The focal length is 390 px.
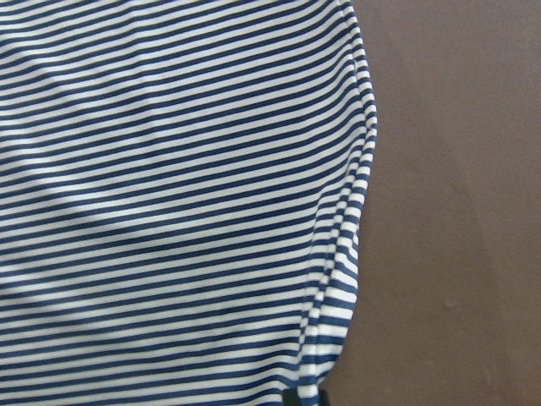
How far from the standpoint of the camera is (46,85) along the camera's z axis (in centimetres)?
22.8

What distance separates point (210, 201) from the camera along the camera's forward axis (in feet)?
0.682

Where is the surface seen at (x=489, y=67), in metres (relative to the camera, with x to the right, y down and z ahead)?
(0.109, -0.067, 0.196)

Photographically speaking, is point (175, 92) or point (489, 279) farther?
point (175, 92)

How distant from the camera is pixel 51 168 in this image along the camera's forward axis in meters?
0.220

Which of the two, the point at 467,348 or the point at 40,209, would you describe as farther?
the point at 40,209

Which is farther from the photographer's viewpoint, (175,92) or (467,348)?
(175,92)

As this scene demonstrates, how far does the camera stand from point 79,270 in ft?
0.697

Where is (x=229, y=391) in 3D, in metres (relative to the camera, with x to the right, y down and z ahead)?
(-0.021, 0.093, 0.191)

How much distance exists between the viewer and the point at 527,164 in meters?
0.190

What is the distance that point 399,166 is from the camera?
0.646 feet

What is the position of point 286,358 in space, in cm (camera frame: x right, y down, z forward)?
(0.7, 7.4, 18.6)

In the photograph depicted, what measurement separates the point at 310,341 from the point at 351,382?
0.135 feet

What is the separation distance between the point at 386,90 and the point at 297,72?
1.87 inches

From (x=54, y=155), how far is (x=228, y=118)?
4.04 inches

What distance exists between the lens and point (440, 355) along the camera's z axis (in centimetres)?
18.8

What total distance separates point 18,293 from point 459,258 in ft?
0.761

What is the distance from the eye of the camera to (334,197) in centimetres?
19.8

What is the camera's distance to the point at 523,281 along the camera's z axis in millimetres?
186

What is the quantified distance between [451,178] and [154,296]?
164 millimetres

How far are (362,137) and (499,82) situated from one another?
2.87 inches
